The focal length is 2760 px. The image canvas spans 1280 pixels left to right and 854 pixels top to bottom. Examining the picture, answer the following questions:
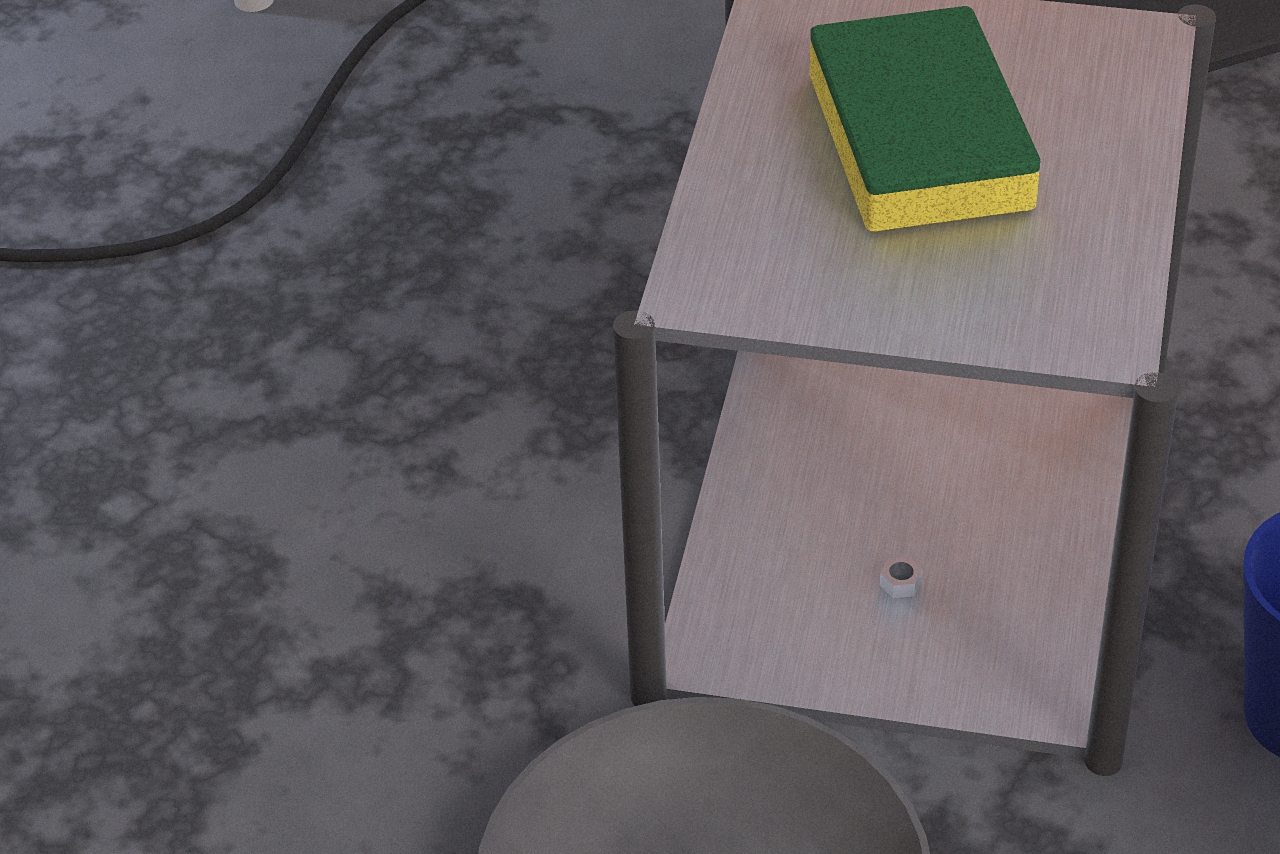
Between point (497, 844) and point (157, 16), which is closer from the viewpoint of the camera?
point (497, 844)

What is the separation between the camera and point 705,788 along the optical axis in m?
1.121

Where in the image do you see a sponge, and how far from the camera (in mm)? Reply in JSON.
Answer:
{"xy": [922, 119], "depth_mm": 1062}

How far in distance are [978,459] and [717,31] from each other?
0.357 metres

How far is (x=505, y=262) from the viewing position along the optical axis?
1372 mm

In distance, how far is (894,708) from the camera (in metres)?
1.152

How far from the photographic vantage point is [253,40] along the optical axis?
1510 mm

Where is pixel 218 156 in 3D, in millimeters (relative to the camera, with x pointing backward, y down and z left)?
(-1438, -141, 220)

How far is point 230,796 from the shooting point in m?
1.137

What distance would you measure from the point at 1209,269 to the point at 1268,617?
31.7 centimetres

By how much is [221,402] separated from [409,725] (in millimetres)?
223

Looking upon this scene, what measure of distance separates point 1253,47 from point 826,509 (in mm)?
411

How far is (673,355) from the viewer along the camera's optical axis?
4.331 ft

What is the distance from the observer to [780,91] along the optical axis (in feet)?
3.666

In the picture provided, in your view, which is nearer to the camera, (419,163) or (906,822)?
(906,822)

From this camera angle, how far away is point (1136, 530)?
1030 mm

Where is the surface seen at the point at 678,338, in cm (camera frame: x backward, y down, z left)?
(-102.0, -3.3, -1.4)
